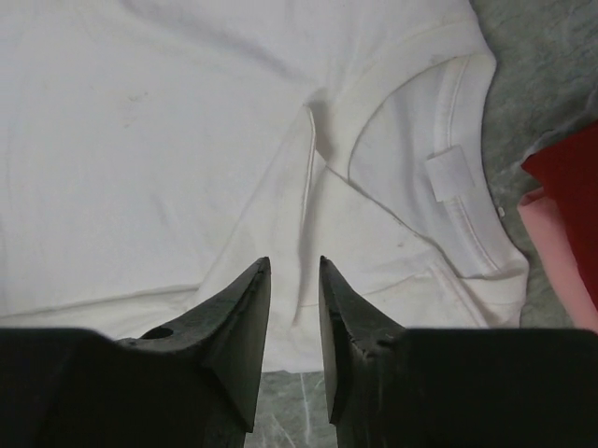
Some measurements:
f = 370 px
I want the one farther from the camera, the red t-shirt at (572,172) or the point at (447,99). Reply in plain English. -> Seen from the camera, of the red t-shirt at (572,172) and the point at (447,99) the further one is the point at (447,99).
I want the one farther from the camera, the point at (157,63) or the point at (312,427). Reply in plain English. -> Seen from the camera, of the point at (157,63) and the point at (312,427) the further one is the point at (312,427).
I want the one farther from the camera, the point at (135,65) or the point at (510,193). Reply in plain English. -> Seen from the camera, of the point at (135,65) and the point at (510,193) the further one is the point at (135,65).
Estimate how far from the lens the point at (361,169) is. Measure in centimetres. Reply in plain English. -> From the lens, the point at (361,169) is about 26.7 centimeters away.
